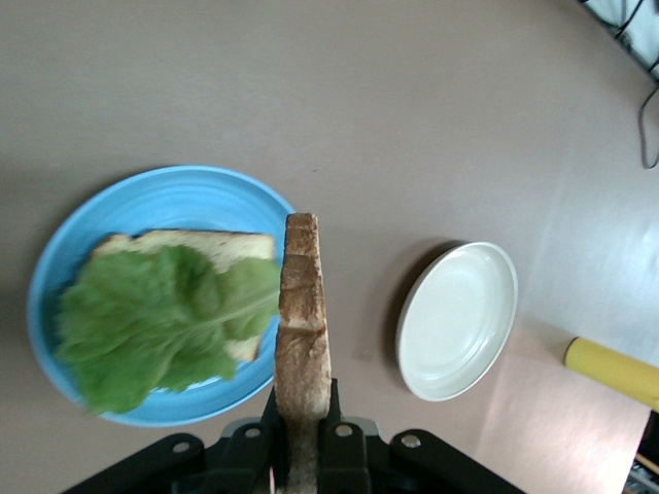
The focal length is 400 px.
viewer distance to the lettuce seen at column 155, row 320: 0.267 m.
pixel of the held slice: column 304, row 329
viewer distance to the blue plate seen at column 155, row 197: 0.278 m.
